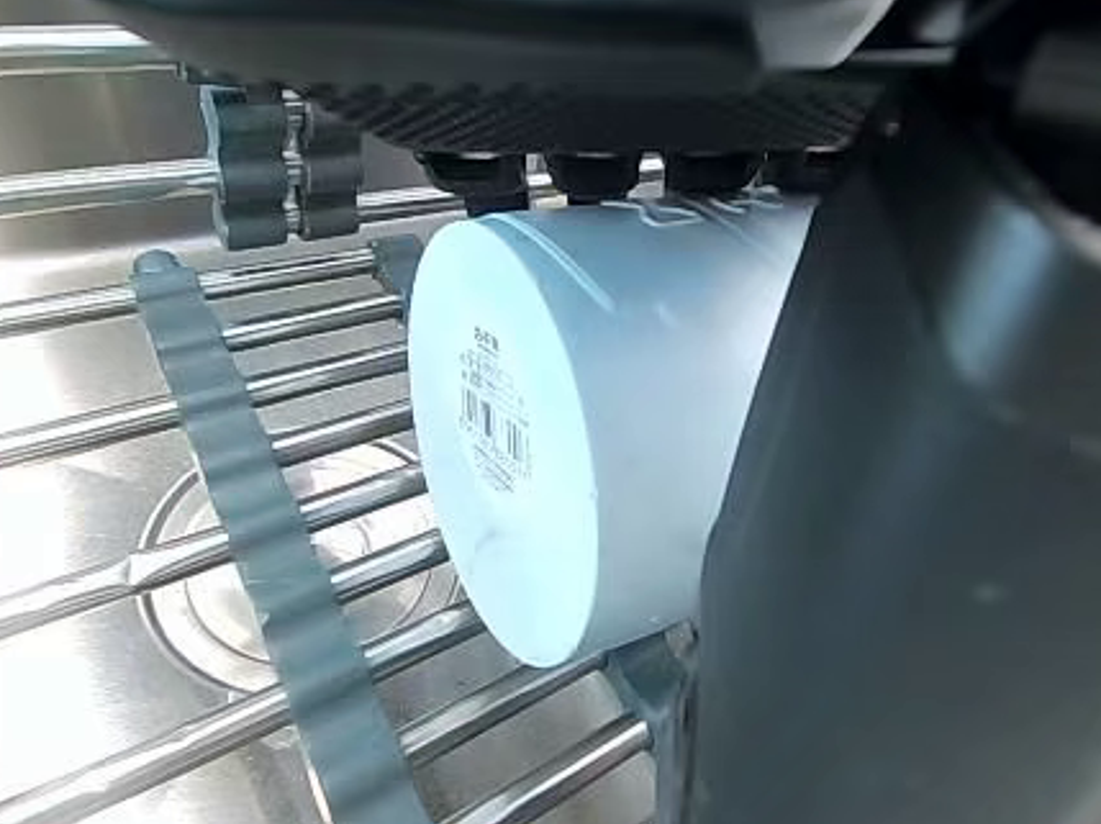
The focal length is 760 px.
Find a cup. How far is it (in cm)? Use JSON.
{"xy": [578, 447], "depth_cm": 8.2}
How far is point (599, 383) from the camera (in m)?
0.08
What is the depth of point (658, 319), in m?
0.09
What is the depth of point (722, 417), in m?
0.09
